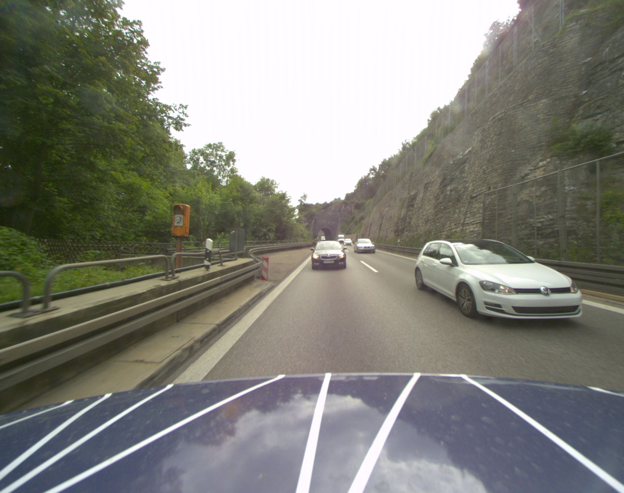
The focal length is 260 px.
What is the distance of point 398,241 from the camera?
82.0 ft

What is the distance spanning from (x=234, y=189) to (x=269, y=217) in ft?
31.6

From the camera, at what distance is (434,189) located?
21806 mm

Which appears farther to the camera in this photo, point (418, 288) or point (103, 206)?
point (103, 206)

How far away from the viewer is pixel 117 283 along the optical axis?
6.66m

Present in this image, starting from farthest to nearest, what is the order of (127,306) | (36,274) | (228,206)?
1. (228,206)
2. (36,274)
3. (127,306)

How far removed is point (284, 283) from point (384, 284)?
3734 millimetres

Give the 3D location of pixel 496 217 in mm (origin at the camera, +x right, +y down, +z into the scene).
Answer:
(9455, -1448, 12795)

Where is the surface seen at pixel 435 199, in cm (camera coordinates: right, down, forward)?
(1031, -388, 2102)

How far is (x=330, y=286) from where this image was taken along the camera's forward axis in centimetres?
913

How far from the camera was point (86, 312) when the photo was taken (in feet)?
10.4

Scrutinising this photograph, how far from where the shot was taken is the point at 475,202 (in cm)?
1480

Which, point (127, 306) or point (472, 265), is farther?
point (472, 265)

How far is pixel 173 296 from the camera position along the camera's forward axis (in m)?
4.42

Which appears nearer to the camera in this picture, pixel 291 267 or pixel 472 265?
pixel 472 265

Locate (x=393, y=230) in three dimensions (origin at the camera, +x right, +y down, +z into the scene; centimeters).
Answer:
(1050, -201, 3306)

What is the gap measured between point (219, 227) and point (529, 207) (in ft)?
82.1

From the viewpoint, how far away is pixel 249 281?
8383mm

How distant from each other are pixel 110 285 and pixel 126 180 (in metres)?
11.6

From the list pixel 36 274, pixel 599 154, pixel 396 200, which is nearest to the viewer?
pixel 36 274

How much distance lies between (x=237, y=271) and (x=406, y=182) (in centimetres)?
3065

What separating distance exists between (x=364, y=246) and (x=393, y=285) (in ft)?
62.2

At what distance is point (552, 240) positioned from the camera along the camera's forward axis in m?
10.3
